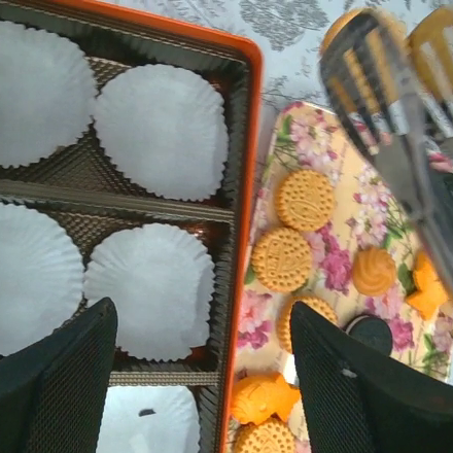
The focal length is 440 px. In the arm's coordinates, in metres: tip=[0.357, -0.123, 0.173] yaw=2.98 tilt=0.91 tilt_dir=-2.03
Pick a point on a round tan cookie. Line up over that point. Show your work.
Round tan cookie: at (283, 252)
Spot straight below the gripper: (127, 276)
Error right in the picture ≈ 0.114 m
Error up in the picture ≈ 0.016 m
Picture right, in the arm's axes = (cos(yaw), sin(yaw)) = (cos(2.98), sin(2.98)) = (-0.987, 0.161)
Picture up, in the arm's axes = (-sin(yaw), cos(yaw)) = (-0.161, -0.987)
Move = error right · picture right + error up · picture up = 0.114 · (-0.987, 0.161) + 0.016 · (-0.161, -0.987) = (-0.115, 0.003) m
Goal = tip + move = (0.357, -0.123) + (-0.115, 0.003) = (0.242, -0.120) m
Length of the move = √((-0.115)² + 0.003²) = 0.115 m
Lined up already (within 0.02 m)? 0.115 ≥ 0.02, so no
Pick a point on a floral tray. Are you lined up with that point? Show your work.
Floral tray: at (310, 144)
Spot straight below the gripper: (127, 276)
Error right in the picture ≈ 0.144 m
Error up in the picture ≈ 0.099 m
Picture right, in the arm's axes = (cos(yaw), sin(yaw)) = (cos(2.98), sin(2.98)) = (-0.987, 0.161)
Picture up, in the arm's axes = (-sin(yaw), cos(yaw)) = (-0.161, -0.987)
Move = error right · picture right + error up · picture up = 0.144 · (-0.987, 0.161) + 0.099 · (-0.161, -0.987) = (-0.158, -0.075) m
Goal = tip + move = (0.357, -0.123) + (-0.158, -0.075) = (0.199, -0.198) m
Length of the move = √((-0.158)² + (-0.075)²) = 0.175 m
Lined up (within 0.02 m)? 0.175 ≥ 0.02, so no
